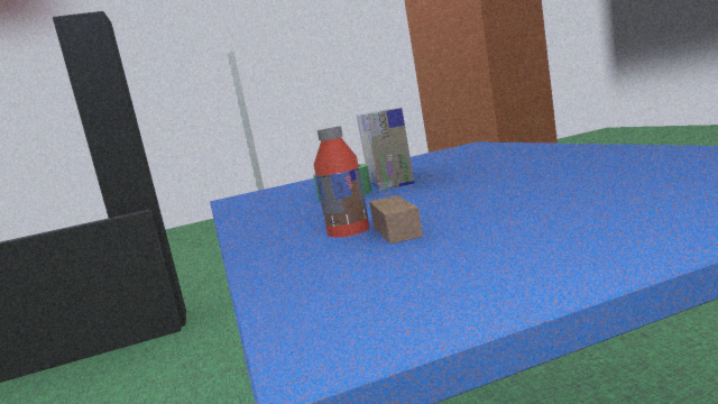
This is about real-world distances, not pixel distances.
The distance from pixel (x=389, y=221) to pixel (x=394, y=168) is 0.364 m.
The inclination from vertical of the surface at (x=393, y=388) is 0 degrees.
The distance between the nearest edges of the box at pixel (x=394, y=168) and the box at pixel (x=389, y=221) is 0.264 m.
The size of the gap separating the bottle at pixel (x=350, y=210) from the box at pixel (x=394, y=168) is 0.241 m.
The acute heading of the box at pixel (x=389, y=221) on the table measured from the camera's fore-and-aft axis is 8 degrees.
